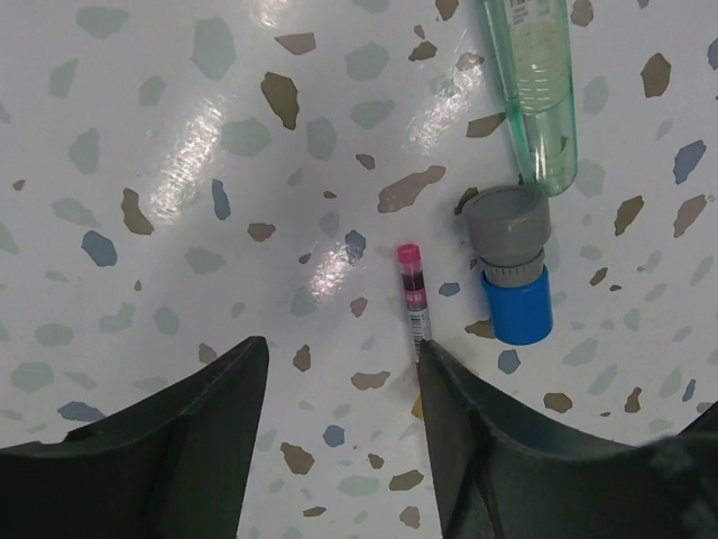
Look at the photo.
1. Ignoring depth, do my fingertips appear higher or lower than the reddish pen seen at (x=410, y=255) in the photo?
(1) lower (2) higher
(1) lower
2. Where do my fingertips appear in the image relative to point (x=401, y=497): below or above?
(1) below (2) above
(2) above
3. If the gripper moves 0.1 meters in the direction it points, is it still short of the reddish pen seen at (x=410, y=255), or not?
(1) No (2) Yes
(1) No
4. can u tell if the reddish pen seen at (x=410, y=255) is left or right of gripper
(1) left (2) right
(2) right
